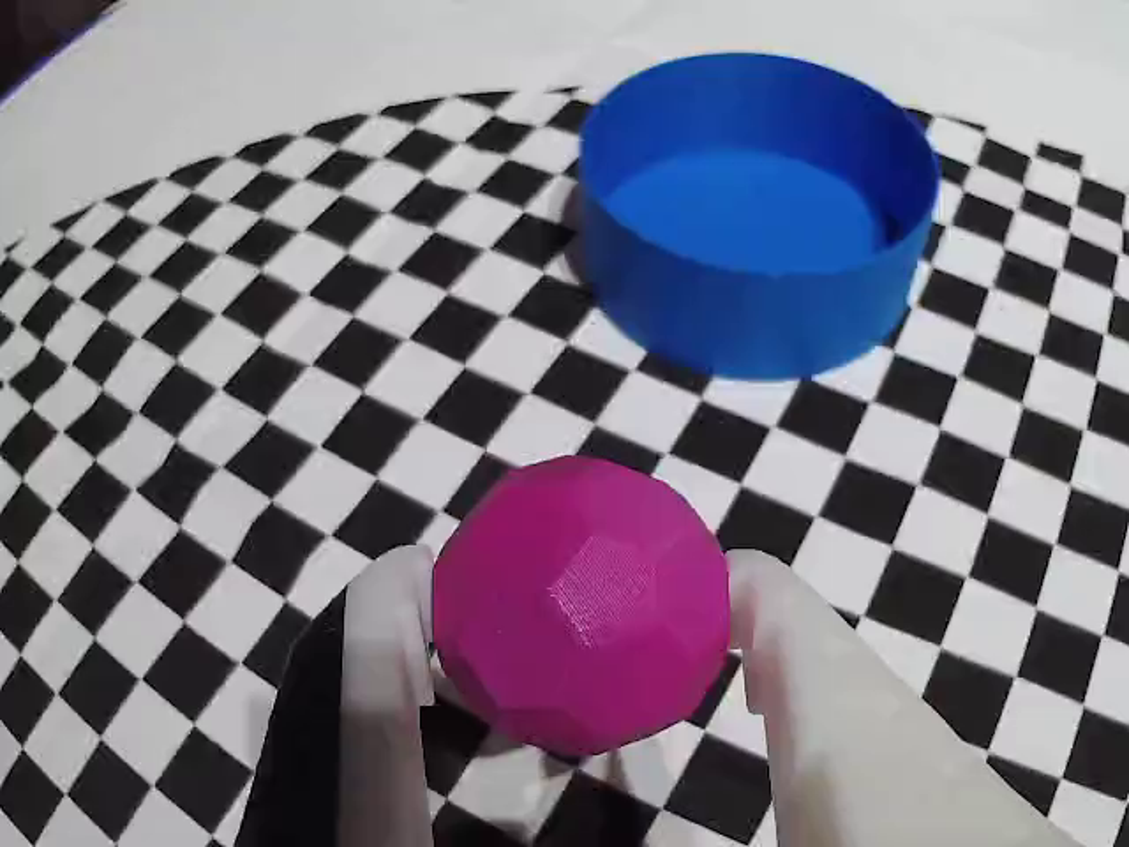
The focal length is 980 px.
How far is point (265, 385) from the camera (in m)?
0.26
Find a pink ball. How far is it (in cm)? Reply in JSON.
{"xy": [583, 583], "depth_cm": 11.1}
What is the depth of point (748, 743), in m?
0.19
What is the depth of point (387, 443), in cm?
24.3
